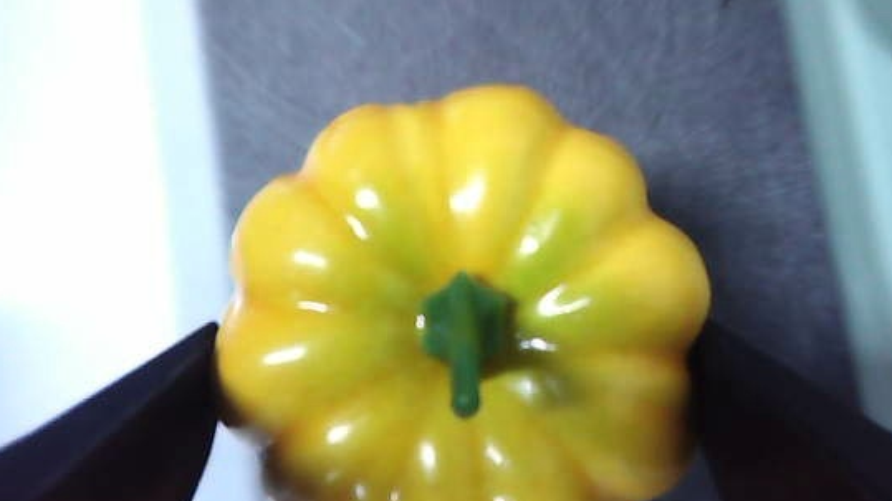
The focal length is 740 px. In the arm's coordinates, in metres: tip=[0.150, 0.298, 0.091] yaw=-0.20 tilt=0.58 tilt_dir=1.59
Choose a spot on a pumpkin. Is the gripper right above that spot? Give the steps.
Pumpkin: at (465, 252)
Where the gripper would land: (459, 345)
Offset right in the image ≈ 0.002 m
Offset up in the image ≈ 0.014 m
Image right, in the arm's axes = (cos(yaw), sin(yaw)) = (cos(-0.20), sin(-0.20)) = (0.980, -0.199)
Image up, in the arm's axes = (-sin(yaw), cos(yaw)) = (0.199, 0.980)
Move = offset right × image right + offset up × image up = 0.002 × (0.980, -0.199) + 0.014 × (0.199, 0.980) = (0.005, 0.013) m
Target = tip + move = (0.150, 0.298) + (0.005, 0.013) = (0.155, 0.311) m
Distance to move = √(0.005² + 0.013²) = 0.014 m
Lined up (within 0.02 m)? 0.014 < 0.02, so yes
